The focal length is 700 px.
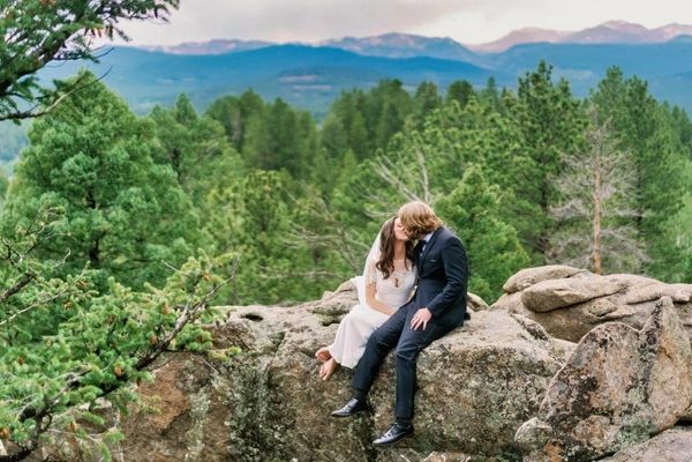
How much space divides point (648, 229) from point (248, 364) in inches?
1107

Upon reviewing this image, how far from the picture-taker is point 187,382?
9617 mm

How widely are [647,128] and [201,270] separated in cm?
3328

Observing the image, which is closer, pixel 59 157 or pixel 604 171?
pixel 59 157

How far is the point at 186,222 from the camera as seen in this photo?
2144 cm

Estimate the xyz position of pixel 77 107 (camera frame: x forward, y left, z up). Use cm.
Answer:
(1969, 752, 345)

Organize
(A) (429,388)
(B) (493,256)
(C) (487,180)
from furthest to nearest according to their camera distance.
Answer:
1. (C) (487,180)
2. (B) (493,256)
3. (A) (429,388)

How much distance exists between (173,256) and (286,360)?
35.9 feet

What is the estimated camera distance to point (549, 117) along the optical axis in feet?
102

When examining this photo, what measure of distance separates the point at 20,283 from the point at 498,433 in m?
5.53

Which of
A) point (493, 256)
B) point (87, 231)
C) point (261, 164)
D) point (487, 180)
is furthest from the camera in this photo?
point (261, 164)

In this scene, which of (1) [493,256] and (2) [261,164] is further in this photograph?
(2) [261,164]

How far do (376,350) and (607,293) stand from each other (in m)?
7.25

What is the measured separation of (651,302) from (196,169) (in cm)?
2736

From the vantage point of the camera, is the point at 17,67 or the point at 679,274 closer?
the point at 17,67

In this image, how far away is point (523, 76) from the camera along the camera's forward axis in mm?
32406

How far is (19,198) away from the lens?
18500mm

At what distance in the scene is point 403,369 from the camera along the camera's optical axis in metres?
8.21

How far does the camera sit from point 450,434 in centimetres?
841

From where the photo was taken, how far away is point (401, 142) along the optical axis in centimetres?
4312

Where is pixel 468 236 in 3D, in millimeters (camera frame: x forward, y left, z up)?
(22828, -3996, -169)

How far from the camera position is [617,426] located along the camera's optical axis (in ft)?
22.6

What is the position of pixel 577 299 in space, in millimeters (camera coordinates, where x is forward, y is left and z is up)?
(13469, -4439, -1317)
